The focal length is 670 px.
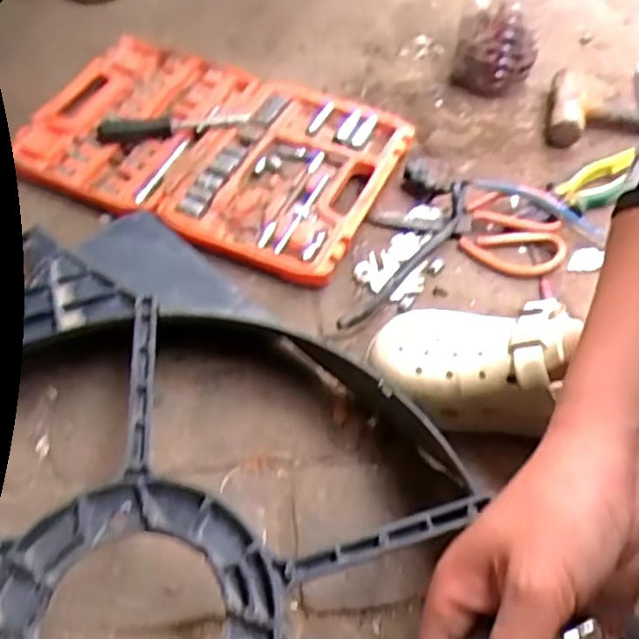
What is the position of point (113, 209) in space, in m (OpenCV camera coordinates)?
(-0.215, -0.114, 0.702)

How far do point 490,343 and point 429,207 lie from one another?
21.9 centimetres

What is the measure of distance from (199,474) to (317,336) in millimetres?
165

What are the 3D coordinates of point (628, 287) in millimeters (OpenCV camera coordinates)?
(135, -14, 293)

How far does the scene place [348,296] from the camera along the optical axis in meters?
0.650

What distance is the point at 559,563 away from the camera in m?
0.243

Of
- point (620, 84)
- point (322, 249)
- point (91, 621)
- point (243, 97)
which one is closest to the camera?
point (91, 621)

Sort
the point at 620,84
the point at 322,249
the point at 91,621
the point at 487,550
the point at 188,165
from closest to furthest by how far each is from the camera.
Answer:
the point at 487,550 → the point at 91,621 → the point at 322,249 → the point at 188,165 → the point at 620,84

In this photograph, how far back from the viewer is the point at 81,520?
416 mm

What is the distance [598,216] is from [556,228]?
52 mm

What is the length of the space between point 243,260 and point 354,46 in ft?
1.399

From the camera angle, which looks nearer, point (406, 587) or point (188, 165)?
point (406, 587)

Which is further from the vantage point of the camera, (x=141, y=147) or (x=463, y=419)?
(x=141, y=147)

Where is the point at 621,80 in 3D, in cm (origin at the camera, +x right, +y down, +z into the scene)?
(40.9, -32.3, 91.4)

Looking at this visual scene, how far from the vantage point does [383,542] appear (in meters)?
0.414

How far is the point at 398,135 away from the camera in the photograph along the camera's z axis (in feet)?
2.472

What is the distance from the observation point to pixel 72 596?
0.490m

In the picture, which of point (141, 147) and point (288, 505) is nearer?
point (288, 505)

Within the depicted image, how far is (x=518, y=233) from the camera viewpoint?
70.0cm

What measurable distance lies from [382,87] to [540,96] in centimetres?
20.5

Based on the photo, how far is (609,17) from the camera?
1.000 m

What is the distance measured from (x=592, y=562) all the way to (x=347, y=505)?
1.009 feet

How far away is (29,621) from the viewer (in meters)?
0.383
